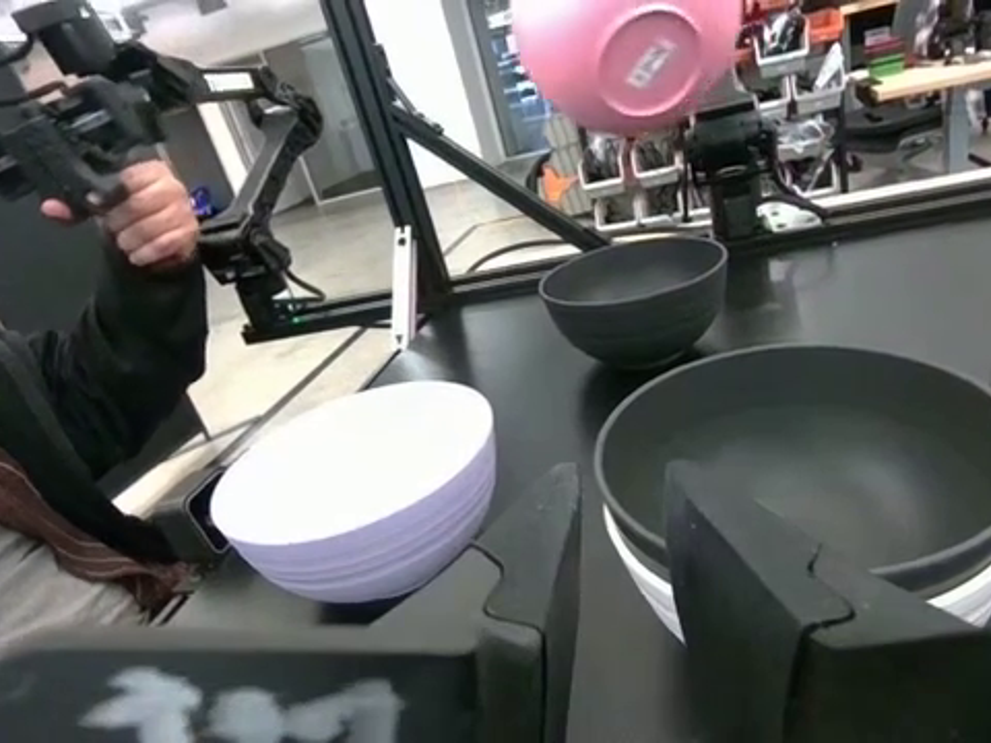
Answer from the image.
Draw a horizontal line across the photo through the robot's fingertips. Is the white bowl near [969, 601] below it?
yes
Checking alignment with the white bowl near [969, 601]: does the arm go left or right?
right
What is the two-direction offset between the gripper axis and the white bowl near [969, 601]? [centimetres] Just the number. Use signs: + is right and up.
11.1, -7.5
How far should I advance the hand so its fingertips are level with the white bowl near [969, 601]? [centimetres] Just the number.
6.2
